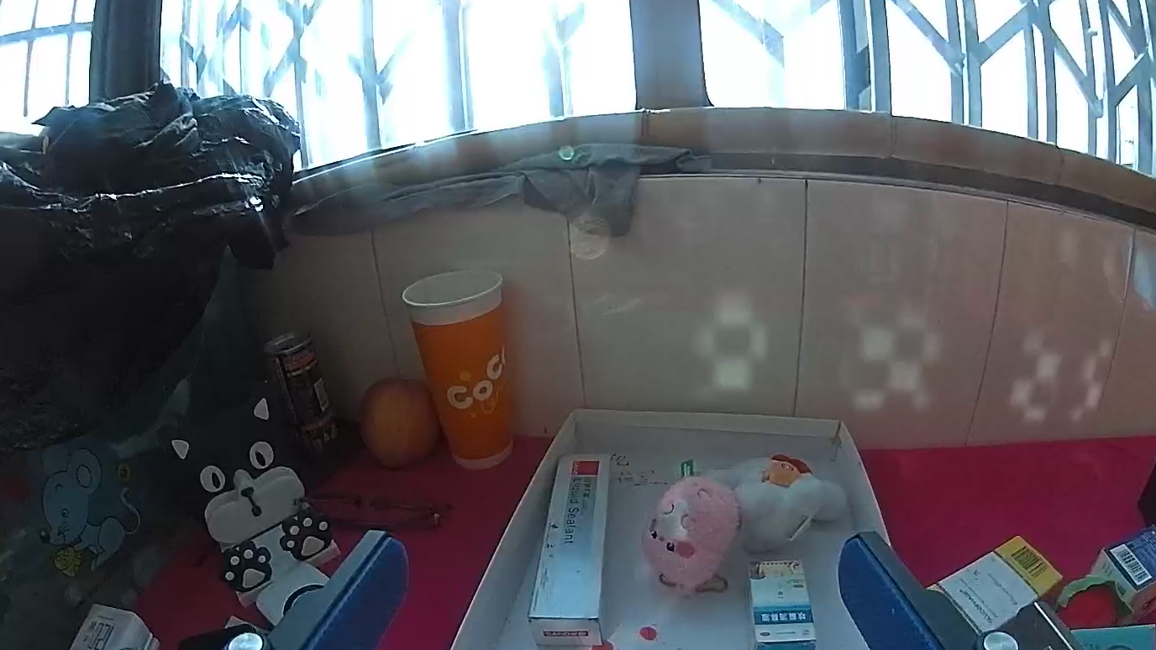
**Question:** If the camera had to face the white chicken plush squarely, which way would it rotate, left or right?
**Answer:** Right

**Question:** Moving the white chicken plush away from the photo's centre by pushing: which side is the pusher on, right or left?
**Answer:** Left

